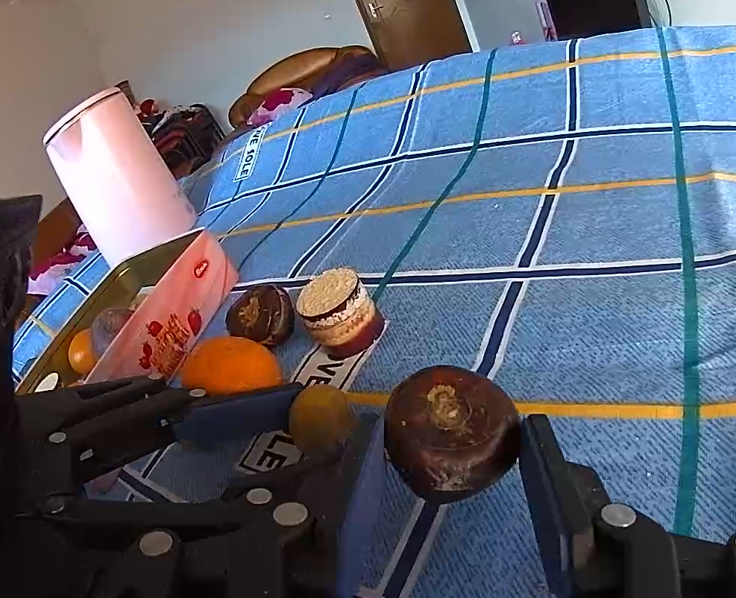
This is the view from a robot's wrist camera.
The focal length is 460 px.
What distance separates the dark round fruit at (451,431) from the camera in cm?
around 11 cm
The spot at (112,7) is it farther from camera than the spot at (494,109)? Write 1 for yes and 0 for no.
1
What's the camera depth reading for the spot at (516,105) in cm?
around 33 cm
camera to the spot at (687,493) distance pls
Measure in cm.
around 10 cm
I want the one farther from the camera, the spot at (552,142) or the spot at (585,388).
the spot at (552,142)
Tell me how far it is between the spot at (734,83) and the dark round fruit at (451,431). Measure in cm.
around 33 cm
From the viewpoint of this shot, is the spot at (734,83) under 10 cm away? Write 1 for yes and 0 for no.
0
